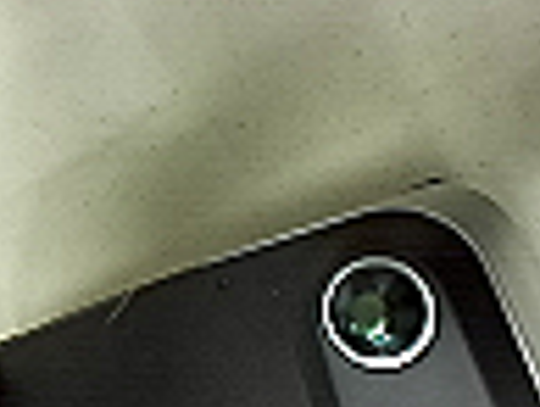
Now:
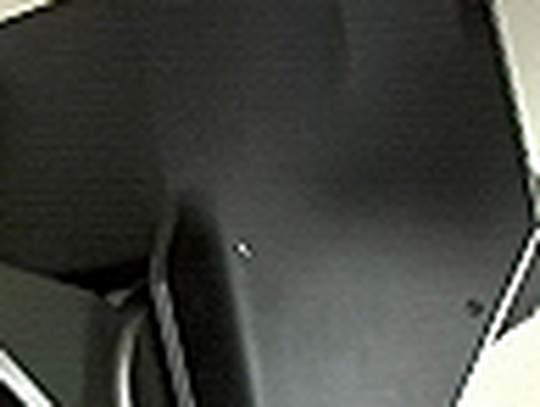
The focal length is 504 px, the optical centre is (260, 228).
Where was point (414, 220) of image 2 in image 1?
out of view
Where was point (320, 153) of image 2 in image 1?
out of view
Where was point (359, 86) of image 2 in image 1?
out of view
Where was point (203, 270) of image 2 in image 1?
out of view
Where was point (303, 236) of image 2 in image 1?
out of view
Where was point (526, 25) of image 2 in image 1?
out of view
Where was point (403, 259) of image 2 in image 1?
out of view
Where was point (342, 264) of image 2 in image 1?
out of view
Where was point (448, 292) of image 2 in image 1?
out of view
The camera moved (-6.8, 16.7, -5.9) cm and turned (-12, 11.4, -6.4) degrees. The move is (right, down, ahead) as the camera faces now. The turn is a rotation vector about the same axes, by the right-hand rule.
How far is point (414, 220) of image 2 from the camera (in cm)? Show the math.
In image 1: out of view, so can't triangulate
Estimated depth ≈ 31.1 cm
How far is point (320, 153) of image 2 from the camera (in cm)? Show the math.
In image 1: out of view, so can't triangulate
Estimated depth ≈ 32.3 cm
